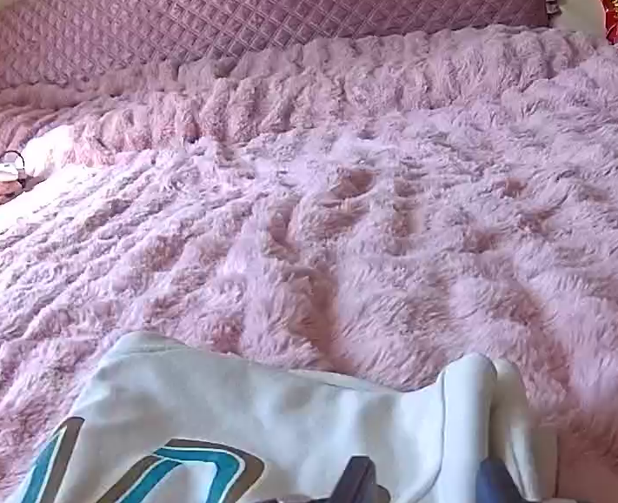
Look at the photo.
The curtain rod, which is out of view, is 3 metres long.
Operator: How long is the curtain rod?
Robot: 3 metres
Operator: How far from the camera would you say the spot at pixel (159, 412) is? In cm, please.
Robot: 32.0 centimeters.
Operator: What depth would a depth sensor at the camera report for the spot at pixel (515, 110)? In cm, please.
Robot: 107.7 centimeters.
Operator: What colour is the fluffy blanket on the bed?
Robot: The fluffy blanket is pink.
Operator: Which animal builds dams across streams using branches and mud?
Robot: Beavers build dams out of branches and mud.
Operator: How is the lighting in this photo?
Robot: Bright, strongest on the left
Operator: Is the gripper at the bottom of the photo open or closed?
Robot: The gripper is open, with a gap between its two dark tips.
